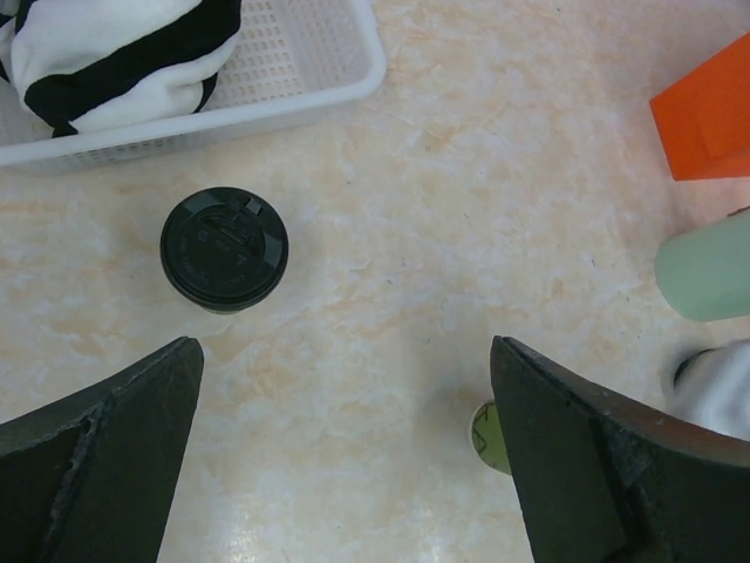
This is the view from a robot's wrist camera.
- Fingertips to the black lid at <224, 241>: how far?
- about 228 mm
